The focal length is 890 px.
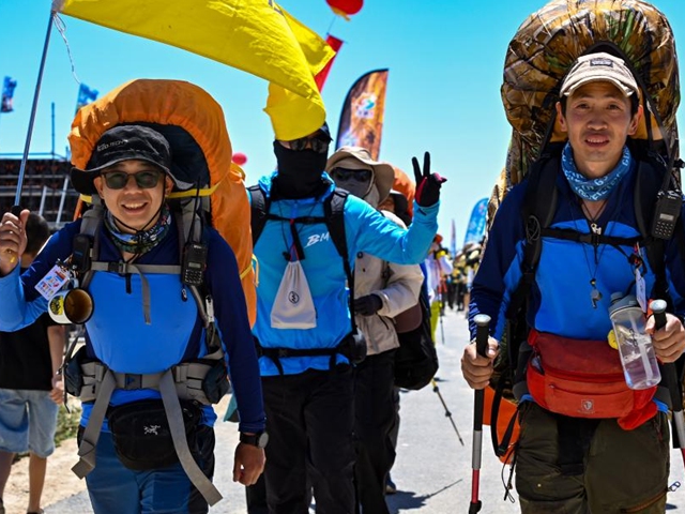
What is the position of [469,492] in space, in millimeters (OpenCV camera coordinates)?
(952, 1763, 6625)

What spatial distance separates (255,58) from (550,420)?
1.83 metres

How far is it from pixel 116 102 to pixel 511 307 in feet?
5.53

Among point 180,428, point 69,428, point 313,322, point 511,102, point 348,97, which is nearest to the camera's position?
point 180,428

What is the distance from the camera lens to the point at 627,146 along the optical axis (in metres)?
3.47

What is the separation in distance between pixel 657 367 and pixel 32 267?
2.33 m

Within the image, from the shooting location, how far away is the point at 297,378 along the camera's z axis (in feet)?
15.3

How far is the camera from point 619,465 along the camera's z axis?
321 cm

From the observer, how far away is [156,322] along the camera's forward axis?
3.20 meters

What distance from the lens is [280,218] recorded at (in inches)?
190

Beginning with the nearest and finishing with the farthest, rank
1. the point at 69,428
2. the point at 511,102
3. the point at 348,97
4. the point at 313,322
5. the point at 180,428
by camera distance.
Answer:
the point at 180,428 → the point at 511,102 → the point at 313,322 → the point at 69,428 → the point at 348,97

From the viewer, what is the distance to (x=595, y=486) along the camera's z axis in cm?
322

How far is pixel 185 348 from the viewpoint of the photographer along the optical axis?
10.7 ft

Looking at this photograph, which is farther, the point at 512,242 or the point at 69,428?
the point at 69,428

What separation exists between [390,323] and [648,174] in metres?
2.83

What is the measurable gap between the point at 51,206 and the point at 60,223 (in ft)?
12.0

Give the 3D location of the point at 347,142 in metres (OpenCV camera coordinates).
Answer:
(0.09, -2.17, 16.85)

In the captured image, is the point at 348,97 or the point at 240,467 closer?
the point at 240,467

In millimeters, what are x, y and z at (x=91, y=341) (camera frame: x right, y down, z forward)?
(-922, 309, 3283)

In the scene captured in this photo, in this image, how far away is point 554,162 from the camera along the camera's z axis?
3.42m

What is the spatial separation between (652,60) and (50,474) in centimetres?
606

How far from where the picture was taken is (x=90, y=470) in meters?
3.16

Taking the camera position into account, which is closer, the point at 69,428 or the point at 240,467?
the point at 240,467
